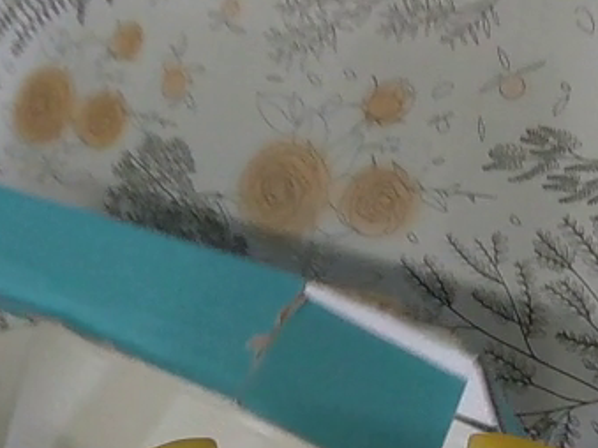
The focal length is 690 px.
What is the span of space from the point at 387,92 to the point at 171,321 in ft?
0.53

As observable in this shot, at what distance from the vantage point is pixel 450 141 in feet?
0.82

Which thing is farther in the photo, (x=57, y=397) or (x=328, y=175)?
(x=57, y=397)

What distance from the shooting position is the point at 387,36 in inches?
10.61

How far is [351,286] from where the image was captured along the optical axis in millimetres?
260

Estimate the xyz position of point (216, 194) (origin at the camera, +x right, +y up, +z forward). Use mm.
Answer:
(-35, 12, 295)

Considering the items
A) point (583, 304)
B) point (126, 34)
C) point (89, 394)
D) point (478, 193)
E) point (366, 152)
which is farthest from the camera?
point (126, 34)

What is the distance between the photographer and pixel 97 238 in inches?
5.97

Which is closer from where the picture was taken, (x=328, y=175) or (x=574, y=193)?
(x=574, y=193)

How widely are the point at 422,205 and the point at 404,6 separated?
81 millimetres

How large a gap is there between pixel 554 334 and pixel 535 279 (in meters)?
0.02

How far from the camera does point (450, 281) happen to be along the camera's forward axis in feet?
0.80

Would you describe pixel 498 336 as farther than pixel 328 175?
No

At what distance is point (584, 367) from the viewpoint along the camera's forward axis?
8.67 inches

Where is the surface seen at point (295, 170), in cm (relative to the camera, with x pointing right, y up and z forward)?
(-0.1, 2.2, 28.0)

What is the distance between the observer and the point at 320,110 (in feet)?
0.91

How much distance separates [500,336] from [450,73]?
0.10m

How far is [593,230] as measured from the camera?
225 millimetres

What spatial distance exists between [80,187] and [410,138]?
0.16 m

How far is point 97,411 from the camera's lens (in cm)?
30.6

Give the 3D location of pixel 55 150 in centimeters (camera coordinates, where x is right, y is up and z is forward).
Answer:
(-11.8, 3.6, 34.1)

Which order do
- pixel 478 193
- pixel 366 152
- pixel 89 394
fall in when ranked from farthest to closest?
pixel 89 394, pixel 366 152, pixel 478 193

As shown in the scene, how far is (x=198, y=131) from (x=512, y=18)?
5.49 inches
